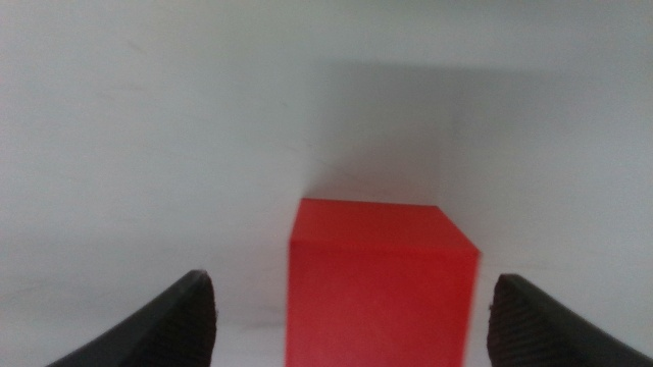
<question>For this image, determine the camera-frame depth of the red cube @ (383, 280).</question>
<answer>115 millimetres</answer>
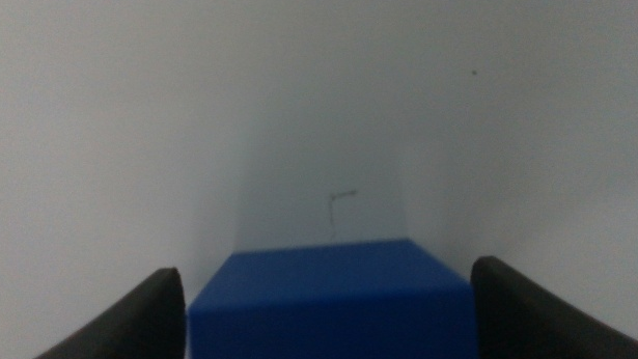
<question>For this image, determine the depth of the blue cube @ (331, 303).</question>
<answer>103 millimetres</answer>
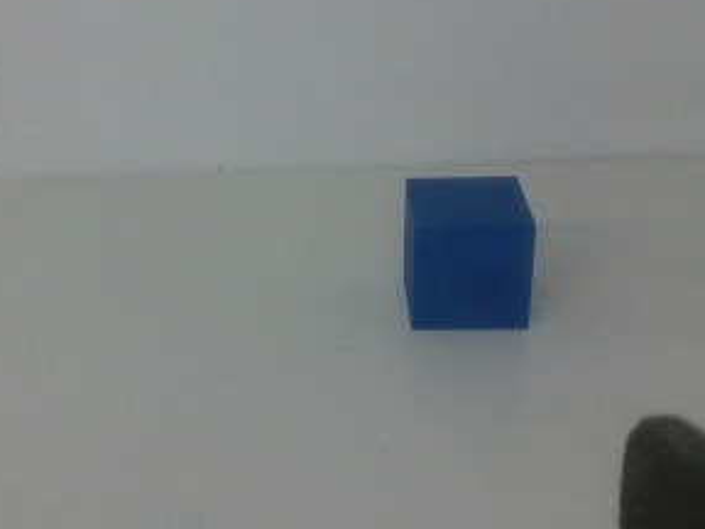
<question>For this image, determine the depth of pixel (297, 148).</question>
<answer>639 millimetres</answer>
